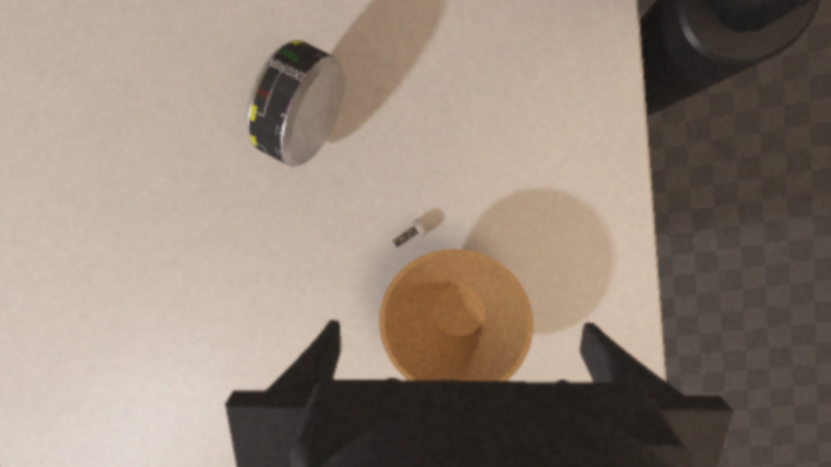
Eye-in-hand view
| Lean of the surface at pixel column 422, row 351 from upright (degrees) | 33 |
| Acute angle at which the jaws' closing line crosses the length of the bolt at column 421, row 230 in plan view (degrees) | 32 |
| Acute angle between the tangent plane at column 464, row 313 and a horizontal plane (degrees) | 0 |
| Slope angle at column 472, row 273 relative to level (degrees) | 57 |
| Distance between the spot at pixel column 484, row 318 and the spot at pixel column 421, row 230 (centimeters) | 9.0 |
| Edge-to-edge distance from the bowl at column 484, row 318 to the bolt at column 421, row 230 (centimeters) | 3.4 |
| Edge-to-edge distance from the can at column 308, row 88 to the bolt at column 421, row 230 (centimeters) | 9.1 |
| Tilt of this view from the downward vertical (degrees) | 10 |
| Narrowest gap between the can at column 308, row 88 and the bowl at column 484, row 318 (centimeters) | 11.2 |
